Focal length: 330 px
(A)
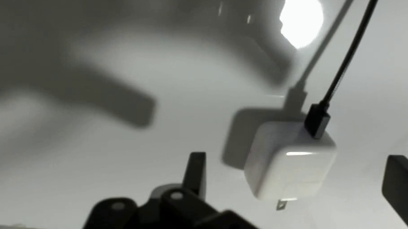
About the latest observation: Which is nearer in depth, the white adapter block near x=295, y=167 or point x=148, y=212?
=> point x=148, y=212
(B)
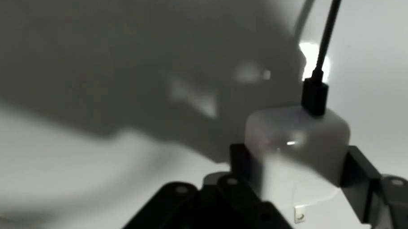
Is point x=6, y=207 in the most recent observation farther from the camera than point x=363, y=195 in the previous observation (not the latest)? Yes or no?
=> no
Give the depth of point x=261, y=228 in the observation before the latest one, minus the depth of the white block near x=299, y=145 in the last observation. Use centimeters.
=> 13.3 cm
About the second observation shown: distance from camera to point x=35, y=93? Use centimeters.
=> 14.9 cm
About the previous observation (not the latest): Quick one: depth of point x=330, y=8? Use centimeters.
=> 16.4 cm
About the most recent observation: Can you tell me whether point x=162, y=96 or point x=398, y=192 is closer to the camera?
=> point x=398, y=192
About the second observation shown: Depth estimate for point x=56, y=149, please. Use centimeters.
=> 16.4 cm
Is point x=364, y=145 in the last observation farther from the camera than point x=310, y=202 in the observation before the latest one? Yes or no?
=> no
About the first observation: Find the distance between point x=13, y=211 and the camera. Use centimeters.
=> 20.3 cm
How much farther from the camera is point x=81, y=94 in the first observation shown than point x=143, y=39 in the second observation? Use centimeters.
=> 2.3 cm
